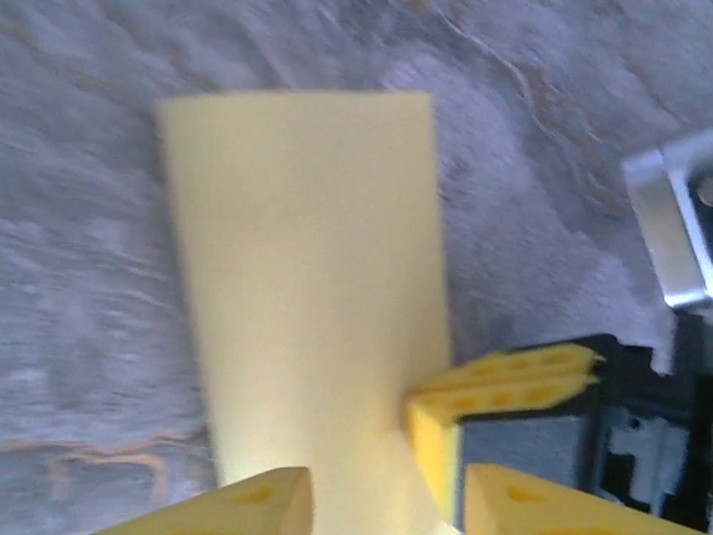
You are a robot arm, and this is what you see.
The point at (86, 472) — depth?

Around 0.151 m.

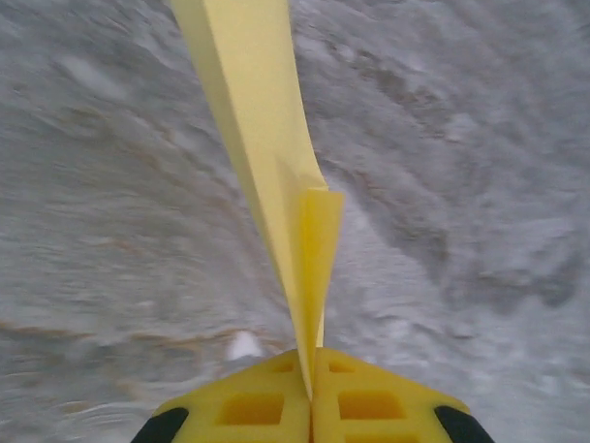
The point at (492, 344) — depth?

Around 0.362 m.

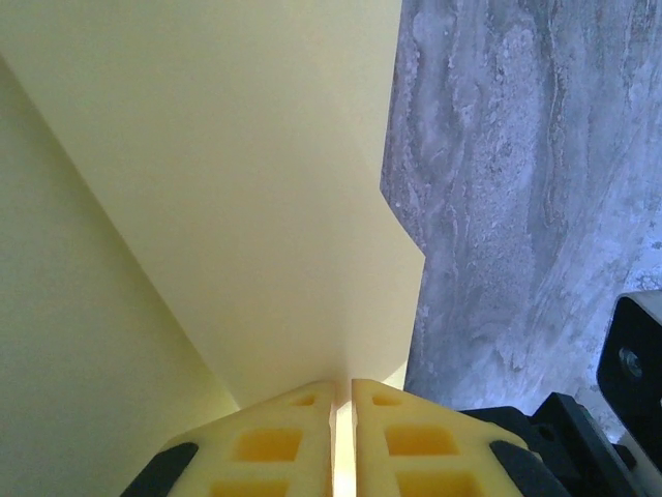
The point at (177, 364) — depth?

Around 0.077 m.

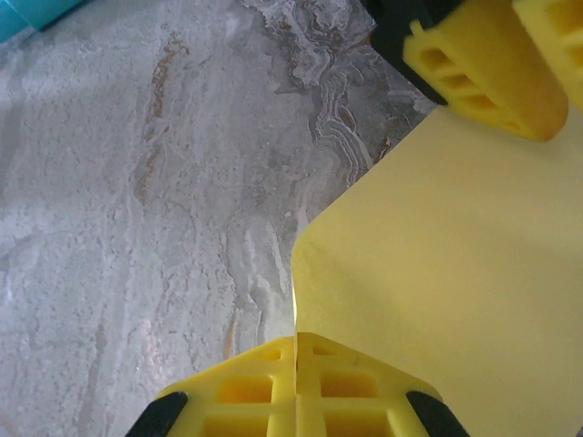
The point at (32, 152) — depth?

Around 0.206 m.

